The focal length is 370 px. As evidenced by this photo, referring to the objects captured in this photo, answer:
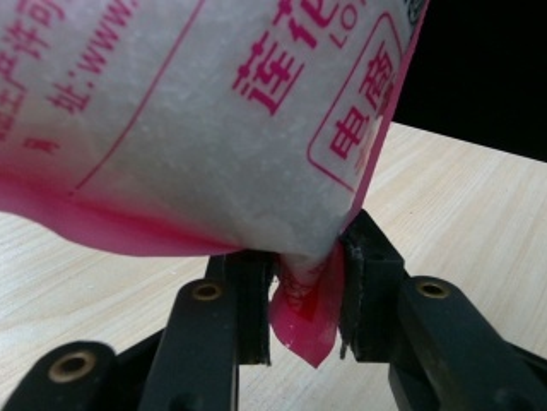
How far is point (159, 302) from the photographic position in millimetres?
171

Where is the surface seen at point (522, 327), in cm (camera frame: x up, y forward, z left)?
(-5.4, 16.4, -10.9)

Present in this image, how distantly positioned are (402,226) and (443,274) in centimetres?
4.1

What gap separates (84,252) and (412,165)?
235mm

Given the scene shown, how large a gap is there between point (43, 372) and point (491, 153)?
1.107ft

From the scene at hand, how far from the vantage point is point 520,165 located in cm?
29.0

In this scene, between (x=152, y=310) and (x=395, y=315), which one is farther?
(x=152, y=310)

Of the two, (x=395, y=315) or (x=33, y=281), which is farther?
(x=33, y=281)

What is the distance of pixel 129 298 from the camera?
0.173 meters

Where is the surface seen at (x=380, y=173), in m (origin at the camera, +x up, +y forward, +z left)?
(0.023, 0.275, -0.079)

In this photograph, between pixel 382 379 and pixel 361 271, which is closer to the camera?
pixel 361 271

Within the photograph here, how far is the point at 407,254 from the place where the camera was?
0.202 metres

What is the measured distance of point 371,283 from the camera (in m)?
0.074

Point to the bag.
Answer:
(159,112)

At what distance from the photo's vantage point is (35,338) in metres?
0.155

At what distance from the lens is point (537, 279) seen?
0.188 meters

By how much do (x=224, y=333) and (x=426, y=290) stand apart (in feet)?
0.132

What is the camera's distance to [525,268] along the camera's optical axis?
0.195m
